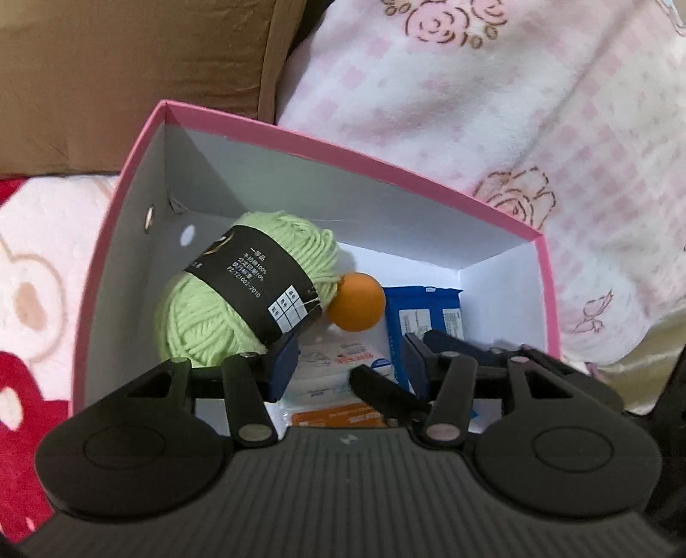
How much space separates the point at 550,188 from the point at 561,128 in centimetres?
5.8

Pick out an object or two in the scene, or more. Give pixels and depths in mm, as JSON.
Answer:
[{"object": "open pink box", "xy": [142, 142], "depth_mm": 111}, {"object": "soft blanket", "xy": [493, 107], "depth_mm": 176}]

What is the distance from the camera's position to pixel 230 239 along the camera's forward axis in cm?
16.7

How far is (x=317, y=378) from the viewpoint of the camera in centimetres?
18.0

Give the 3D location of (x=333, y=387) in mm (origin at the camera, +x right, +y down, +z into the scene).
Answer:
(-8, 75, 185)

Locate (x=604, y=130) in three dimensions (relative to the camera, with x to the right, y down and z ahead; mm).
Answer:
(200, -104, 170)

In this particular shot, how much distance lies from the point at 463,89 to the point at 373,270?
162 millimetres

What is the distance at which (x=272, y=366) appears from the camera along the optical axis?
10.0 centimetres

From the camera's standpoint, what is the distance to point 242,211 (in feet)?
0.712

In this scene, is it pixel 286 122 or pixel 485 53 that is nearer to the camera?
pixel 485 53

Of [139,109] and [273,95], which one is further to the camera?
[273,95]

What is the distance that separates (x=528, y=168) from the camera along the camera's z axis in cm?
21.1

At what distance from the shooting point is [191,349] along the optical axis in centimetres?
13.3

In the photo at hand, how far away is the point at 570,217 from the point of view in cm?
24.0

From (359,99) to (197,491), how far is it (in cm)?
21.0

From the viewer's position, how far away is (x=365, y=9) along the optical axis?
0.498 feet

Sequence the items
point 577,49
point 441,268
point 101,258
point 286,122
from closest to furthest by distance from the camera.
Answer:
point 101,258
point 577,49
point 286,122
point 441,268

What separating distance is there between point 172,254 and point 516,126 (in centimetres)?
25.3
